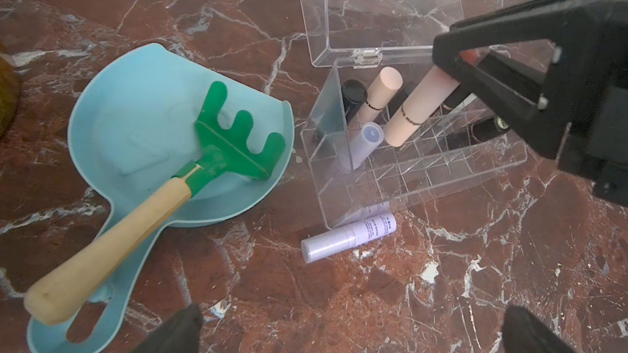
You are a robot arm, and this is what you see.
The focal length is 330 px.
<question>Which direction should a lid resting on the teal scoop seen at (x=126, y=111) be shifted in the image to cover the pale pink lipstick seen at (x=420, y=106) instead, right or left? Answer in JSON.</question>
<answer>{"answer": "right"}</answer>
<question>Suppose a caption reads 'the green rake seen at (x=238, y=142) appears on the right side of the teal scoop seen at (x=126, y=111)'. Is the caption correct? Answer in JSON.</question>
<answer>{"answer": "yes"}</answer>
<question>Is the green rake seen at (x=238, y=142)'s pixel column index in the image higher than the pale pink lipstick seen at (x=420, y=106)'s? Answer in JSON.</question>
<answer>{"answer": "no"}</answer>
